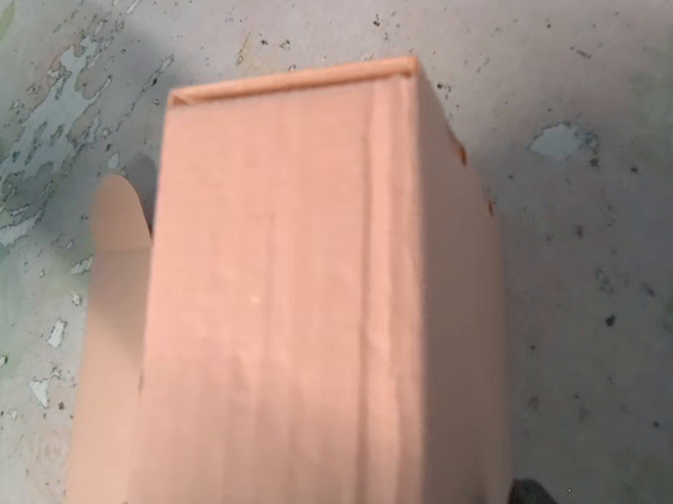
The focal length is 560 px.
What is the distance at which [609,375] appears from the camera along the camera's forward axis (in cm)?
14.8

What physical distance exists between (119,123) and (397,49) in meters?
0.143

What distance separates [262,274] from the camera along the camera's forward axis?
0.075 m

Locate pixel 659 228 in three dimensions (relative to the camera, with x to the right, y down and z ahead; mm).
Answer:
(83, -6, 146)

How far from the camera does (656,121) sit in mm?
149

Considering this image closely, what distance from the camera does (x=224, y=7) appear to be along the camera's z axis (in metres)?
0.236

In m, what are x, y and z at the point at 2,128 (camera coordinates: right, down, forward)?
(-0.191, -0.066, 0.310)

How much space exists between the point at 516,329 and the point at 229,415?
109 mm

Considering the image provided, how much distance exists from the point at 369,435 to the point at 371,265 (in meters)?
0.019

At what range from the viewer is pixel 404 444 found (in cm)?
6.6

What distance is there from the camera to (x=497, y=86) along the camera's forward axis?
0.171 m

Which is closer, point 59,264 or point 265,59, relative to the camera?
point 265,59

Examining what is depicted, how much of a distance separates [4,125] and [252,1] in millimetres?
178

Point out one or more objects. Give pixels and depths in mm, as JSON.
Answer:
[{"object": "raised wall", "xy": [294, 318], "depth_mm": 72}]

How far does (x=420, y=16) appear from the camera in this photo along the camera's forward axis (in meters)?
0.187

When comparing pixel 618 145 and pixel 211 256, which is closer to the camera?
pixel 211 256

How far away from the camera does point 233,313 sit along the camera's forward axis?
75 millimetres

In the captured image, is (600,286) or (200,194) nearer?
(200,194)
